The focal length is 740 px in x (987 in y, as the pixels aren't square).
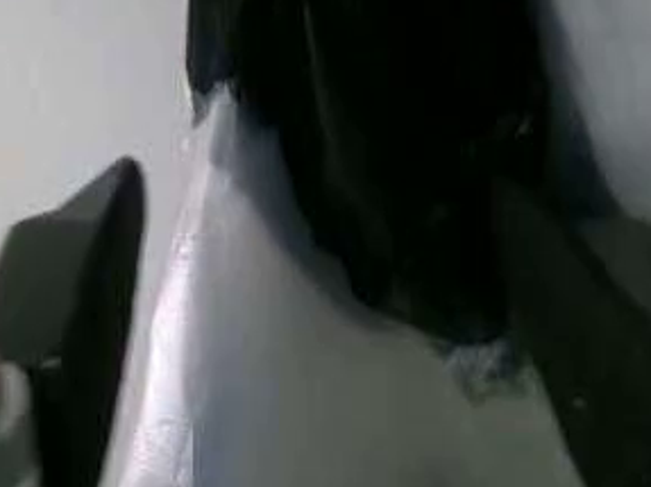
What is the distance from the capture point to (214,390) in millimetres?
130

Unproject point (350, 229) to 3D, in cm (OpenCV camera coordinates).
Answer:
(0.4, -0.2, 12.6)

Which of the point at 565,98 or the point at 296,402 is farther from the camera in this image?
the point at 296,402

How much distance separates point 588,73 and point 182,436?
3.12 inches

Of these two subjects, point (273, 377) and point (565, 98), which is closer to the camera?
point (565, 98)

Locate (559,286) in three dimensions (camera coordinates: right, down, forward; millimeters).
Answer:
(31, 4, 103)

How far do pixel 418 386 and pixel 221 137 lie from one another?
0.190 ft

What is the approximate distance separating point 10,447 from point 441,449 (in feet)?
0.332

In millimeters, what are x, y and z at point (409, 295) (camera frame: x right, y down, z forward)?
(14, 6, 126)

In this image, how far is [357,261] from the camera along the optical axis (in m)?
0.129

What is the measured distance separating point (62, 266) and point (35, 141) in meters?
0.155

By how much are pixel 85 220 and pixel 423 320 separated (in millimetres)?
59

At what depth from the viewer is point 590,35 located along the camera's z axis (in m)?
0.110

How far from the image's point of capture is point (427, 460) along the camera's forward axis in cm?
15.7

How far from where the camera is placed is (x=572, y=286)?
0.328 feet

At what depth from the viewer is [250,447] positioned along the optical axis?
0.134 m

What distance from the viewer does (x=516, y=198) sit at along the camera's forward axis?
11.1 cm

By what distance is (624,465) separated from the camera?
93 mm

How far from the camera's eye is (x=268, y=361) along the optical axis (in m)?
0.134
